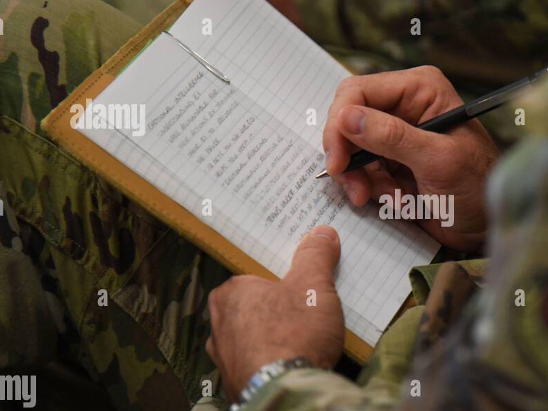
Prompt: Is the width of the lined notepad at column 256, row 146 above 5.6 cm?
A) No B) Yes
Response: B

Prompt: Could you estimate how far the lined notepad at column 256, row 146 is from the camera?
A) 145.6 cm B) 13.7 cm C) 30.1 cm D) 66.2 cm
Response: D

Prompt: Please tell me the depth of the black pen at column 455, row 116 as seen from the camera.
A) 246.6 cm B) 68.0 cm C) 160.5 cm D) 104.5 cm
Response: B

